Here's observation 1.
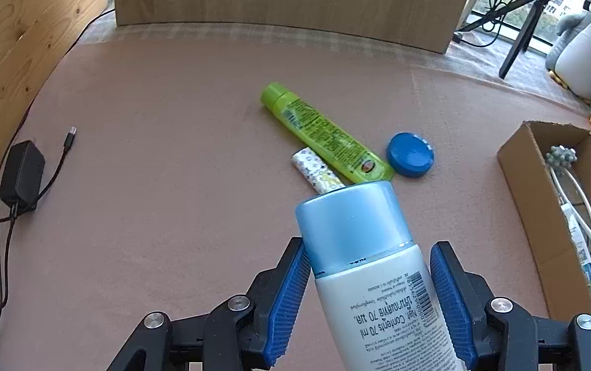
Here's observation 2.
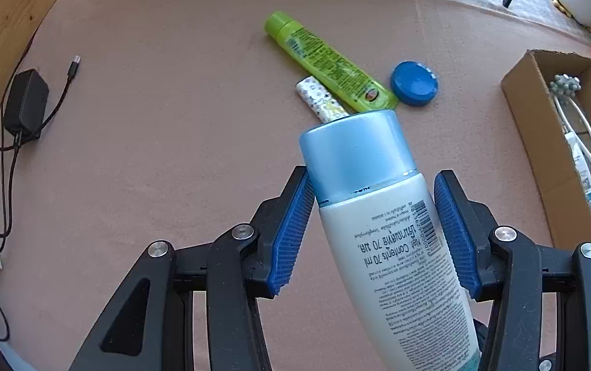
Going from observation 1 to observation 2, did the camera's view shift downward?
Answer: Yes
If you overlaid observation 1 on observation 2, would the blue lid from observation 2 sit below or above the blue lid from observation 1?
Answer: Above
